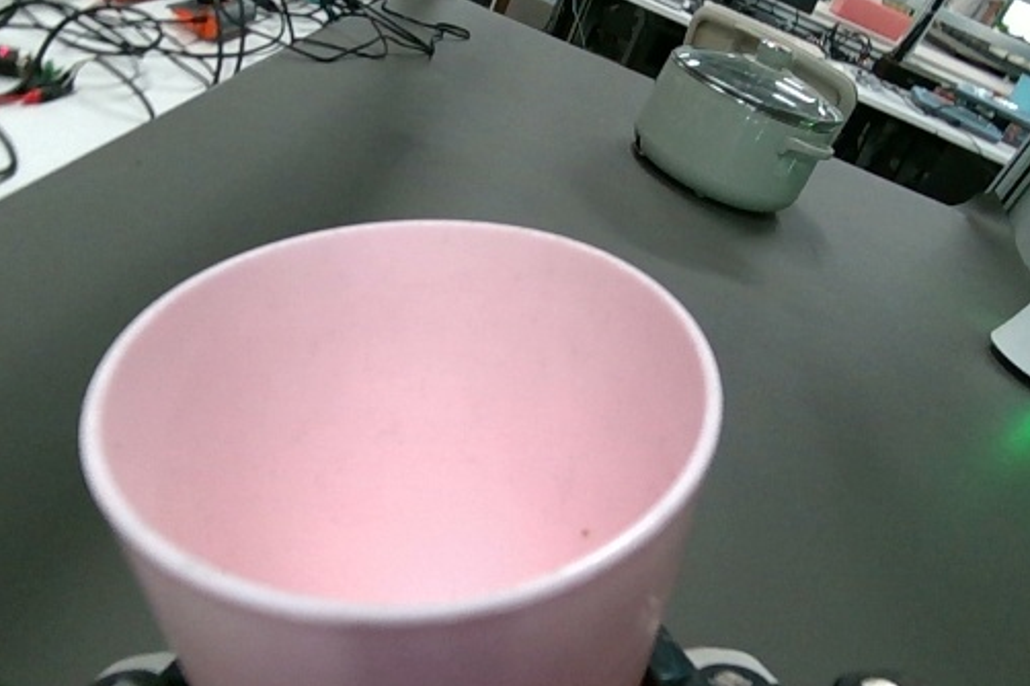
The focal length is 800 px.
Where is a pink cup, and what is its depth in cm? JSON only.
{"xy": [394, 456], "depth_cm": 14.1}
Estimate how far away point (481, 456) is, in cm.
14.3
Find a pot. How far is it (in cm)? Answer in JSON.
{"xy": [737, 128], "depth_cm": 96.1}
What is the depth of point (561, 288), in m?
0.126
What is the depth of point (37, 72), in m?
0.682
